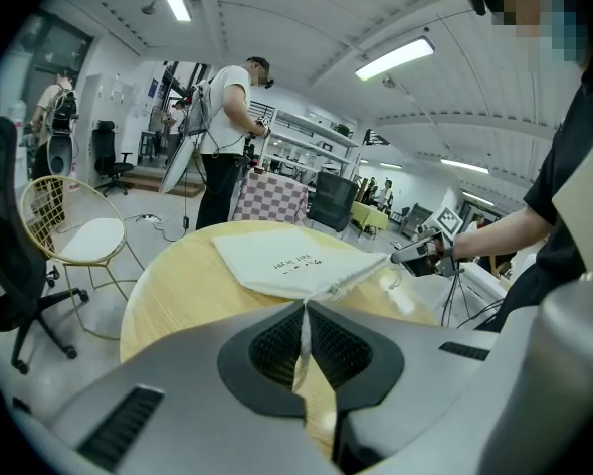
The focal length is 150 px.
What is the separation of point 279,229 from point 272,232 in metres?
0.038

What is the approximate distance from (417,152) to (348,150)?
2.824 metres

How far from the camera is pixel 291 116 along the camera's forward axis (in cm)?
234.2

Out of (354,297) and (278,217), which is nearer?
(354,297)

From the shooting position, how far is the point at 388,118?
279.4 cm

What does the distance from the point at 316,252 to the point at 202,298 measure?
0.845 ft

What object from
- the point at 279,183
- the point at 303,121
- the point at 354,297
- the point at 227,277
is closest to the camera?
the point at 227,277

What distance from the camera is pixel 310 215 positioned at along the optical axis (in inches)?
75.84

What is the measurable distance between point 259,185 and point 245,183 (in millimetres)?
135

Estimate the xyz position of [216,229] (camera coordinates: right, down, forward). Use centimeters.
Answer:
(-19.0, -1.6, 33.9)

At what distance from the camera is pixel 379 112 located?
271.5 centimetres

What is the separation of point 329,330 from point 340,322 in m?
0.011

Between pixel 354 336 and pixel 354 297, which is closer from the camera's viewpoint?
pixel 354 336

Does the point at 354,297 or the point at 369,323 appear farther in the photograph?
the point at 354,297

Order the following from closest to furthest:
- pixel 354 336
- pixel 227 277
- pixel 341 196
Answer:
pixel 354 336 < pixel 227 277 < pixel 341 196

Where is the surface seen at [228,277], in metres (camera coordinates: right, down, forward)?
(-0.110, 0.065, 0.232)

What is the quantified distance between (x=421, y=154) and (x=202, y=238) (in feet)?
20.020

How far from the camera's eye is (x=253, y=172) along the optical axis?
1.332m

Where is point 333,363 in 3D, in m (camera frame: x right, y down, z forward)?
(0.022, 0.079, 0.078)

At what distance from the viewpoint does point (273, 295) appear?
9.00 inches

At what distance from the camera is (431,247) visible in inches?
10.75

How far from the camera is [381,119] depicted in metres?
2.985

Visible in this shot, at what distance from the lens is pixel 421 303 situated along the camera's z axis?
0.320 meters
